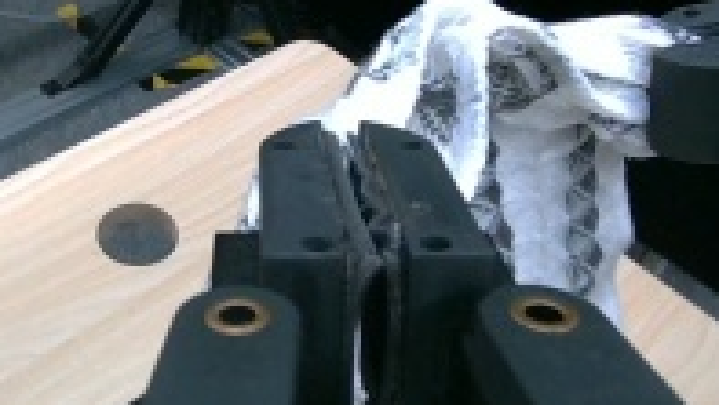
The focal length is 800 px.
Distance to the surface at (198,213) exceeds distance to the surface at (395,399) by how much?
16.3 inches.
Please report the distance between the lens and the surface at (363,9).
Depth: 54.2 inches.
Please determine whether the surface at (589,71) is closer to the camera than the surface at (461,60).
No.
Guess how far the surface at (169,93) is from the lens.
59.2 inches from the camera.
depth from camera for the surface at (520,337)
Approximately 2.7 inches.
